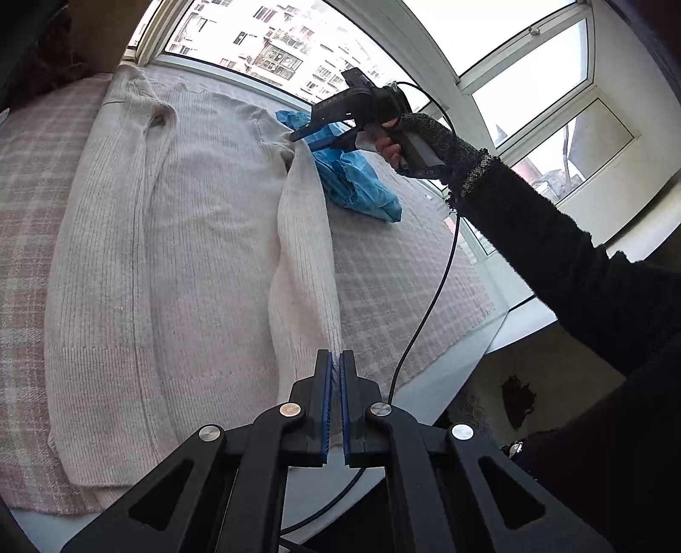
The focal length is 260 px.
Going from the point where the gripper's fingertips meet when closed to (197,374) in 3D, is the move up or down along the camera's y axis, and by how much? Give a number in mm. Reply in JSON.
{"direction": "down", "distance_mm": 25}

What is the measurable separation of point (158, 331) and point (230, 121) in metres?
0.375

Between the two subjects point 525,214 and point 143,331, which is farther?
point 525,214

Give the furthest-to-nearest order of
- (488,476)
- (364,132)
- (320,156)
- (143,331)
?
(320,156)
(364,132)
(143,331)
(488,476)

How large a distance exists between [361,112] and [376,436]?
0.328 meters

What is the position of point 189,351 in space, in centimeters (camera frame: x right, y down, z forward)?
(-10.2, 4.5, 15.8)

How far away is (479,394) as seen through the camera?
2.521 feet

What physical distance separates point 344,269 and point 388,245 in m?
0.162

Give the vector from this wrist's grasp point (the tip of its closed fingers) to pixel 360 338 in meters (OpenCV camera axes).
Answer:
(0.027, 0.022, 0.154)

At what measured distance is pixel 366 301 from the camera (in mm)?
328

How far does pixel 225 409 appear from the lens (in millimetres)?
155

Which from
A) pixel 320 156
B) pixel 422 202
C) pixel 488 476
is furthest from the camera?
pixel 422 202

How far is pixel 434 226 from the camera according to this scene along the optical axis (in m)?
0.814

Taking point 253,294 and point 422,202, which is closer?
point 253,294

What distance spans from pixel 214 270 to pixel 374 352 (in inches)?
7.48

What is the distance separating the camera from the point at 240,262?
23.0cm

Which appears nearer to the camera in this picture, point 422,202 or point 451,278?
point 451,278

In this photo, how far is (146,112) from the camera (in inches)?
7.81

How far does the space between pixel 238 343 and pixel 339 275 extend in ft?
0.533

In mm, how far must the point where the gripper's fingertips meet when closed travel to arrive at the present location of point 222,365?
94

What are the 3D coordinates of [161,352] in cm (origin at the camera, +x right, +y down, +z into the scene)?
(-11.7, 4.4, 14.3)

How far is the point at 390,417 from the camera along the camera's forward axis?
7.3cm

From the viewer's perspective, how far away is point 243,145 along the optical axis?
333 millimetres

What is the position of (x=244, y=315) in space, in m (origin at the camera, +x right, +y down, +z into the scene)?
(-0.075, 0.024, 0.205)

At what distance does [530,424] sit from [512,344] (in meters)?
0.671

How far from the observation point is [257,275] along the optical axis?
0.773ft

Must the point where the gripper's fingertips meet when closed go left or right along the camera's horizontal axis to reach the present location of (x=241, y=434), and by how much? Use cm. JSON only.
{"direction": "left", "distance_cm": 2.9}
